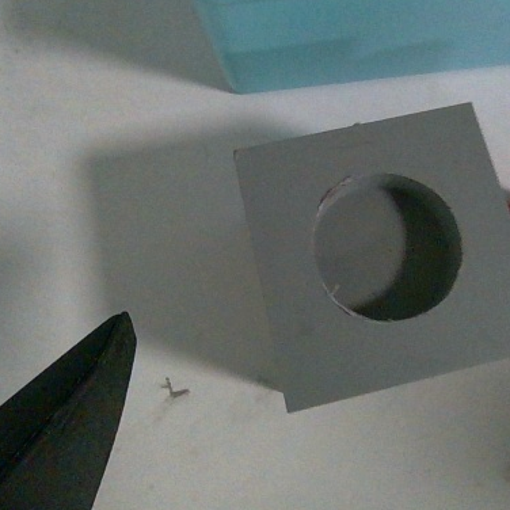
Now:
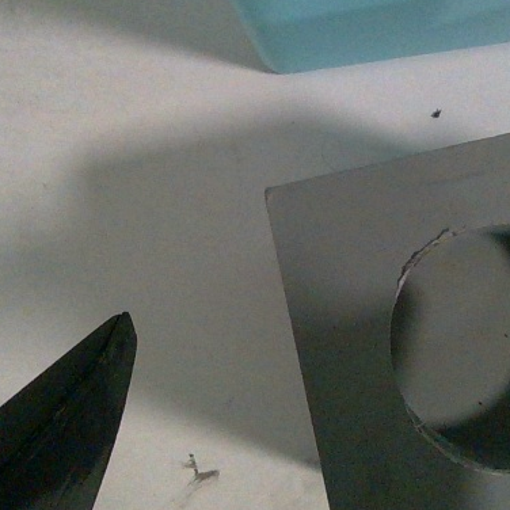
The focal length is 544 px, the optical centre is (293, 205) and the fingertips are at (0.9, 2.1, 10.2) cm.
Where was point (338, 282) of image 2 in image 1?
[280, 208]
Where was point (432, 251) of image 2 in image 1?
[340, 191]
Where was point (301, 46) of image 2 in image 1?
[257, 72]
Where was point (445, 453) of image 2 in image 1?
[347, 311]
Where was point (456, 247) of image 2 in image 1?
[358, 194]
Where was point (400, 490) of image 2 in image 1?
[319, 336]
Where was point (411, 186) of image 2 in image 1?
[326, 149]
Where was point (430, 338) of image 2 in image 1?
[340, 252]
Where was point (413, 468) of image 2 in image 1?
[326, 322]
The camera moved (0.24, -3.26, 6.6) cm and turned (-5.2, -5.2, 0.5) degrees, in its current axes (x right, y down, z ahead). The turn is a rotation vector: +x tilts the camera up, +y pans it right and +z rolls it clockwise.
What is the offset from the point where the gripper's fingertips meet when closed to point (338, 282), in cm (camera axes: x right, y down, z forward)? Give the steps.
Match in image 1: (280, 208)
Lens distortion: small
Corrected for the turn = (280, 208) rotated by (5.2, 5.2, -0.5) degrees = (329, 158)
Disparity in y = 158 - 282 = -124 px
Pixels from centre = 158 - 205 = -47 px
Depth = (focal length · move down - pixels from centre · move ahead) / disparity = (544 · (-3.26) - (-47) · 6.6) / (-124) = (-1773.44 - (-310.2)) / (-124) = -1463.24 / (-124) = 11.8 cm
Right of the camera = (x - centre x) · depth / focal length = (338 - 293) · 11.8 / 544 = 1.0 cm
Down from the camera = (y - centre y) · depth / focal length = (282 - 205) · 11.8 / 544 = 1.7 cm
From the fingertips = (right, down, depth) - fingertips = (1.0, 1.7, 11.8) - (0.9, 2.1, 10.2) = (0.1, -0.4, 1.6) cm
Between the fingers? no
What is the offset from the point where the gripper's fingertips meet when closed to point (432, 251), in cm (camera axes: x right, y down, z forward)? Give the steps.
Match in image 1: (340, 191)
Lens distortion: small
Corrected for the turn = (340, 191) rotated by (5.2, 5.2, -0.5) degrees = (390, 140)
Disparity in y = 140 - 251 = -111 px
Pixels from centre = 140 - 205 = -65 px
Depth = (focal length · move down - pixels from centre · move ahead) / disparity = (544 · (-3.26) - (-65) · 6.6) / (-111) = (-1773.44 - (-429)) / (-111) = -1344.44 / (-111) = 12.1 cm
Right of the camera = (x - centre x) · depth / focal length = (432 - 293) · 12.1 / 544 = 3.1 cm
Down from the camera = (y - centre y) · depth / focal length = (251 - 205) · 12.1 / 544 = 1.0 cm
From the fingertips = (right, down, depth) - fingertips = (3.1, 1.0, 12.1) - (0.9, 2.1, 10.2) = (2.2, -1.1, 1.9) cm
Between the fingers? no
